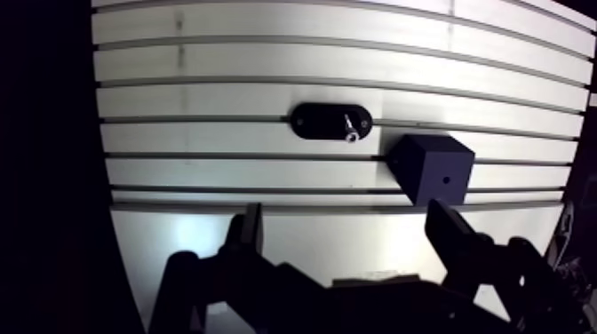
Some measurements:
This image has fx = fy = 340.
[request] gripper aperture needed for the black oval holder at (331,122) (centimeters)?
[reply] 4.5 centimeters
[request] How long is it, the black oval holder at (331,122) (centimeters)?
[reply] 10.7 centimeters
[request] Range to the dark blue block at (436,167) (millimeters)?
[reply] 384 millimeters
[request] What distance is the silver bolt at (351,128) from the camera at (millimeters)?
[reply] 390 millimeters
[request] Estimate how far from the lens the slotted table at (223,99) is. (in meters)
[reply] 0.411 meters
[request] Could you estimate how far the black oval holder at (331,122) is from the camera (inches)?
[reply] 16.3 inches
